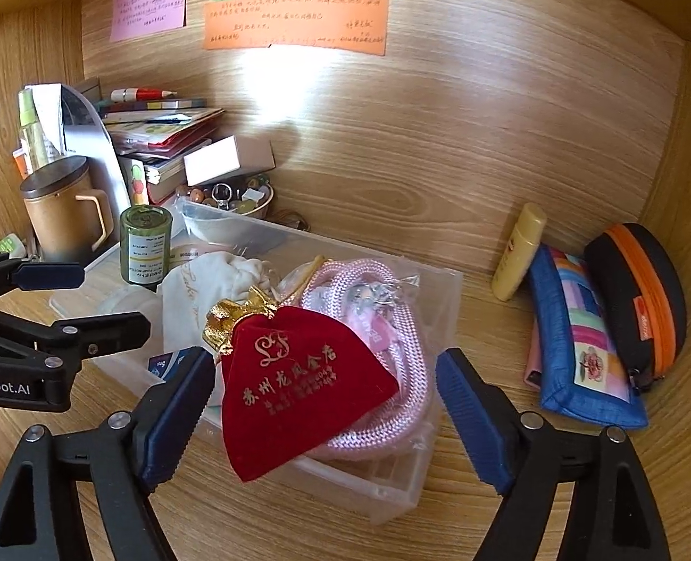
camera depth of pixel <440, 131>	29 cm
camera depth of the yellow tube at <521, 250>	28 cm
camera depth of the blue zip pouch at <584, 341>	20 cm
